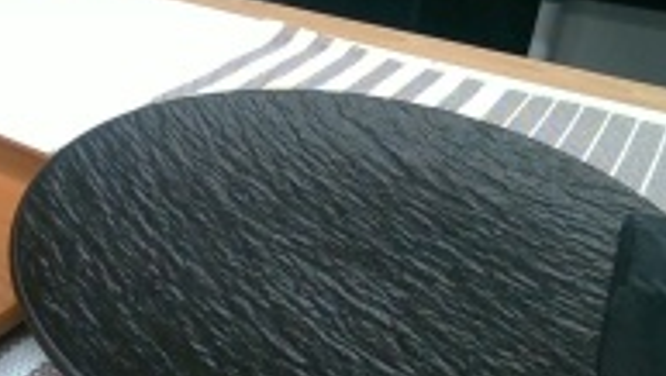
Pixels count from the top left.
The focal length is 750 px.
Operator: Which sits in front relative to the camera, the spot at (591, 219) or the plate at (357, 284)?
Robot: the plate at (357, 284)
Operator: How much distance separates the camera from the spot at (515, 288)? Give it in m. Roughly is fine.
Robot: 0.25 m
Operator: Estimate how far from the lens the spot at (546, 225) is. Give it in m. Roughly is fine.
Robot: 0.28 m
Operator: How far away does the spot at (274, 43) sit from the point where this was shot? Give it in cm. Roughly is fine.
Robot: 46 cm
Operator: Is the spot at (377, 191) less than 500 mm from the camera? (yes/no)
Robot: yes
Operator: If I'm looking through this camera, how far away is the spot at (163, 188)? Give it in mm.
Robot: 255 mm
